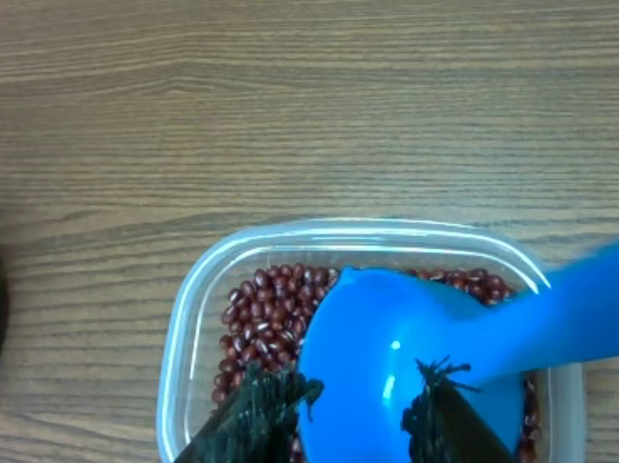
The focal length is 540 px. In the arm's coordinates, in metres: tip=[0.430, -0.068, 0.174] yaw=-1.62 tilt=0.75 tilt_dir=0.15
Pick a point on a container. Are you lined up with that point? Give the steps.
Container: pixel (189, 320)
Going straight down, the gripper lands at: (427, 383)
Offset right in the picture: about -0.092 m
Offset up in the picture: about 0.025 m
Picture right, in the arm's axes = (cos(yaw), sin(yaw)) = (cos(-1.62), sin(-1.62)) = (-0.049, -0.999)
Picture up, in the arm's axes = (-sin(yaw), cos(yaw)) = (0.999, -0.049)
Move = offset right * picture right + offset up * picture up = -0.092 * (-0.049, -0.999) + 0.025 * (0.999, -0.049) = (0.029, 0.091) m
Target = tip + move = (0.430, -0.068) + (0.029, 0.091) = (0.459, 0.023) m
Length of the move = sqrt(0.029^2 + 0.091^2) = 0.096 m
Lined up (within 0.02 m)? 0.096 >= 0.02, so no
